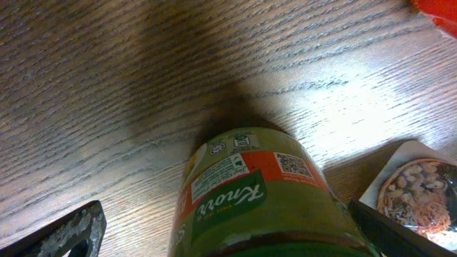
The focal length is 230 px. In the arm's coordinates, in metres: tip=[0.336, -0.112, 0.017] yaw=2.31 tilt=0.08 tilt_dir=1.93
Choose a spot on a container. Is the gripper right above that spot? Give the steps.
Container: pixel (259, 209)
Going straight down, the gripper lands at: (222, 171)
Error right in the image ≈ 0.007 m
Error up in the image ≈ 0.023 m, ignoring height (the point only appears below the landing spot because of the viewpoint)
Image right, in the arm's axes = (cos(yaw), sin(yaw)) = (cos(2.31), sin(2.31)) = (-0.674, 0.739)
Image up, in the arm's axes = (-sin(yaw), cos(yaw)) = (-0.739, -0.674)
Move = error right × image right + error up × image up = 0.007 × (-0.674, 0.739) + 0.023 × (-0.739, -0.674) = (-0.022, -0.010) m
New position = tip + move = (0.336, -0.112) + (-0.022, -0.010) = (0.314, -0.122) m
Distance to move = √((-0.022)² + (-0.010)²) = 0.024 m
Lined up (within 0.02 m)? 0.024 ≥ 0.02, so no
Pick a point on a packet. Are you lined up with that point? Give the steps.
Packet: pixel (410, 193)
Going straight down, the gripper lands at: (222, 171)
Error right in the image ≈ 0.086 m
Error up in the image ≈ -0.002 m
Image right, in the arm's axes = (cos(yaw), sin(yaw)) = (cos(2.31), sin(2.31)) = (-0.674, 0.739)
Image up, in the arm's axes = (-sin(yaw), cos(yaw)) = (-0.739, -0.674)
Move = error right × image right + error up × image up = 0.086 × (-0.674, 0.739) + (-0.002) × (-0.739, -0.674) = (-0.056, 0.065) m
New position = tip + move = (0.336, -0.112) + (-0.056, 0.065) = (0.280, -0.047) m
Distance to move = √((-0.056)² + 0.065²) = 0.086 m
Lined up (within 0.02 m)? 0.086 ≥ 0.02, so no
